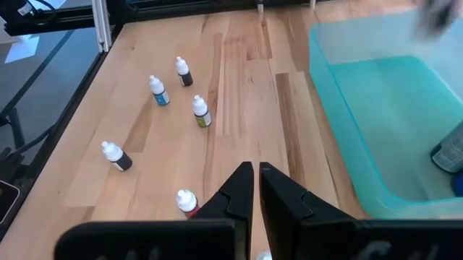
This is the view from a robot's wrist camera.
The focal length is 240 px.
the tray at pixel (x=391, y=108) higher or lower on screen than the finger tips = higher
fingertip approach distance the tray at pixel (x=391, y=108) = 0.20 m
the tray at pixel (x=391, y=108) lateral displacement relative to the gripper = 0.19 m right
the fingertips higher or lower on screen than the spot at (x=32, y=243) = higher
